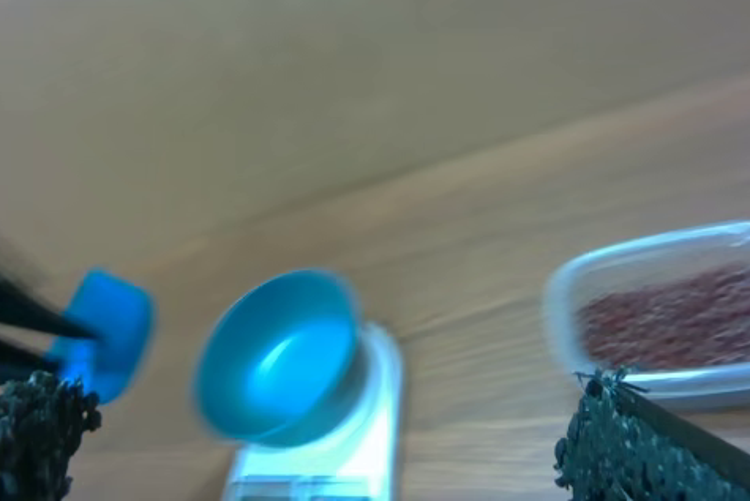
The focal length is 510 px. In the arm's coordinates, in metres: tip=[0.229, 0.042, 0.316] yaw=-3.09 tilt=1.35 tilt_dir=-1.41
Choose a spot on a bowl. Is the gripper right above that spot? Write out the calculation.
Bowl: at (278, 372)
Where the gripper would land: below the picture
Error right in the picture ~ -0.208 m
Error up in the picture ~ 0.250 m
Picture right, in the arm's axes = (cos(yaw), sin(yaw)) = (cos(-3.09), sin(-3.09)) = (-0.999, -0.052)
Picture up, in the arm's axes = (-sin(yaw), cos(yaw)) = (0.052, -0.999)
Move = error right * picture right + error up * picture up = -0.208 * (-0.999, -0.052) + 0.250 * (0.052, -0.999) = (0.221, -0.239) m
Target = tip + move = (0.229, 0.042) + (0.221, -0.239) = (0.450, -0.197) m
Distance to move = sqrt(0.221**2 + (-0.239)**2) = 0.326 m
Lined up (within 0.02 m)? 0.326 >= 0.02, so no
